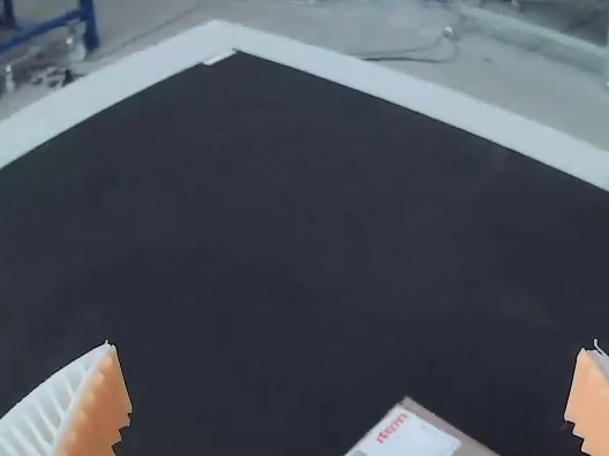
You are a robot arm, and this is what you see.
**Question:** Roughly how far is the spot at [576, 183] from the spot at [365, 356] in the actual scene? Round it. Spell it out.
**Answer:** thirty-nine centimetres

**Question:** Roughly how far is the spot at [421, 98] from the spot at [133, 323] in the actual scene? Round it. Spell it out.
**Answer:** fifty-seven centimetres

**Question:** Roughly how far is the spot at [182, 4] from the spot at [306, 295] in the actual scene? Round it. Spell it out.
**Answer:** four hundred twelve centimetres

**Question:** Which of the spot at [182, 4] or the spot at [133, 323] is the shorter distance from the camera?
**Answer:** the spot at [133, 323]

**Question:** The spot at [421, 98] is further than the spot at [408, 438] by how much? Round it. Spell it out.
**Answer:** fifty-eight centimetres

